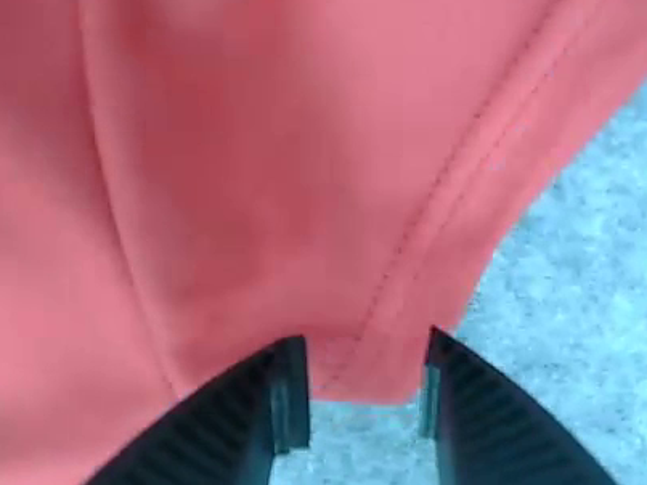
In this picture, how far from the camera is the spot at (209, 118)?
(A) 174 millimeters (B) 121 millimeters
B
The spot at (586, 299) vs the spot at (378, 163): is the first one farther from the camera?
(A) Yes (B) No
A
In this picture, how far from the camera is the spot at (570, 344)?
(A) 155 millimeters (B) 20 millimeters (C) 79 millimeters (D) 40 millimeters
A
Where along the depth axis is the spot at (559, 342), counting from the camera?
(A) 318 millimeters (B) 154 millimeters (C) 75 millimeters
B
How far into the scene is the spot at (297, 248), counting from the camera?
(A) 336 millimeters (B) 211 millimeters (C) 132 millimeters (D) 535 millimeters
C
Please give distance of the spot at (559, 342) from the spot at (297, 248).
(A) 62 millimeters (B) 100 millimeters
A
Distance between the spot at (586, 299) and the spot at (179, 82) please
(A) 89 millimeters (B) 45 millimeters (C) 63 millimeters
A
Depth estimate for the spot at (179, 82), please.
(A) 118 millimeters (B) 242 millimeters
A
